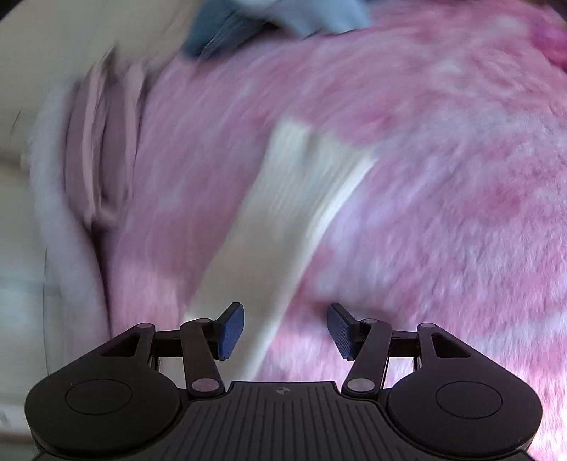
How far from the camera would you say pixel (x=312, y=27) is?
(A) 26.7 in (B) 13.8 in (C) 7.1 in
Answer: C
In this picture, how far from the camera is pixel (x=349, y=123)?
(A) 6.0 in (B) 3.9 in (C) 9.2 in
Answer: A
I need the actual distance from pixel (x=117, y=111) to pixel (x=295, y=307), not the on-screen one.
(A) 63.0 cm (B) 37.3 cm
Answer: A
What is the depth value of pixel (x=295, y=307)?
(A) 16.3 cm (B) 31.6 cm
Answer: A
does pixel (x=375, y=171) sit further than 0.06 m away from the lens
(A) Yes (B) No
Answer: A
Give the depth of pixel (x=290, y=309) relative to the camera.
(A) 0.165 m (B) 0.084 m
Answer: A
